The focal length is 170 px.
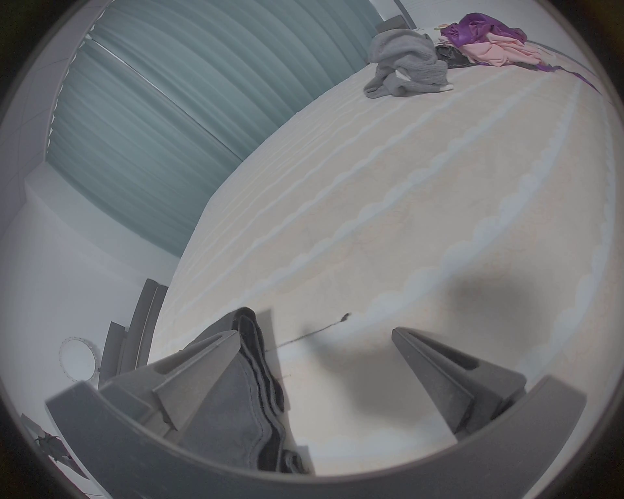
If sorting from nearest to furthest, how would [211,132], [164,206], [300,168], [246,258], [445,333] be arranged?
[445,333]
[246,258]
[300,168]
[211,132]
[164,206]

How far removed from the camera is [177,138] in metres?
1.008

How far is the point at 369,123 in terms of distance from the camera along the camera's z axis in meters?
0.229

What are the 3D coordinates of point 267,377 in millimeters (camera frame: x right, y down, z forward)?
(-34, 99, 109)

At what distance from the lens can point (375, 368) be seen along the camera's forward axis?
0.082 m

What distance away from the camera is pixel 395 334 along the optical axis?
83mm

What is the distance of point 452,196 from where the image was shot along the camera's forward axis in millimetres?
100

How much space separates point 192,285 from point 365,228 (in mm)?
427

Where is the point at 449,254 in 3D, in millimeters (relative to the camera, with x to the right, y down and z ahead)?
(86, 3, 87)

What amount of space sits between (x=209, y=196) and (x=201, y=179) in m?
0.197

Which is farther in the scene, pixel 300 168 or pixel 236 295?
pixel 300 168

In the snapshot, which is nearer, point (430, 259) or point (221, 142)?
point (430, 259)

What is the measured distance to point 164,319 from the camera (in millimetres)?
445

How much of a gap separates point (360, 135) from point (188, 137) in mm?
1557

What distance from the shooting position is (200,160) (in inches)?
47.53

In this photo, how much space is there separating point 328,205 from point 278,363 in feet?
0.533

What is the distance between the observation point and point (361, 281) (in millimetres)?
117

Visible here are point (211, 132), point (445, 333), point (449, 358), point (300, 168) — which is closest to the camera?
point (449, 358)

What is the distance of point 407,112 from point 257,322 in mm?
338

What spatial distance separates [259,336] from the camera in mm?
139

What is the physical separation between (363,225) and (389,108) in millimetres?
249

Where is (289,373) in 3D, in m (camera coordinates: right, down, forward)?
(-0.018, 0.096, 0.113)

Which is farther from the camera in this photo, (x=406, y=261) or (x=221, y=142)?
(x=221, y=142)
